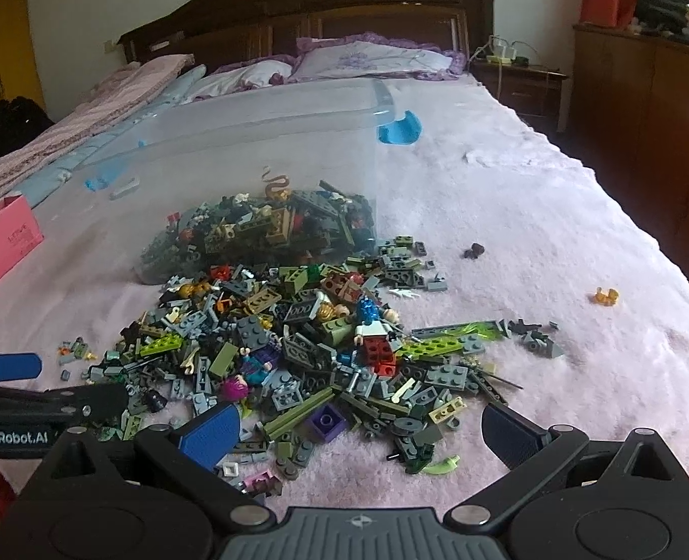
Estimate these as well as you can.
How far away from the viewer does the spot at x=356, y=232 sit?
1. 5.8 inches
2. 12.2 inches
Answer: 2. 12.2 inches
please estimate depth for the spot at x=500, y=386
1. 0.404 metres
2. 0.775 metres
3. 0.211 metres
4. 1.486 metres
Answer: 3. 0.211 metres
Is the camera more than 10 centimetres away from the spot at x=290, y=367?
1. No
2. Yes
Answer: 2. Yes
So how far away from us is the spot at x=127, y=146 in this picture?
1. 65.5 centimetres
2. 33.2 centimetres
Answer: 2. 33.2 centimetres
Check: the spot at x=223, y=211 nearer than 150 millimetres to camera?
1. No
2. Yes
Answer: 1. No
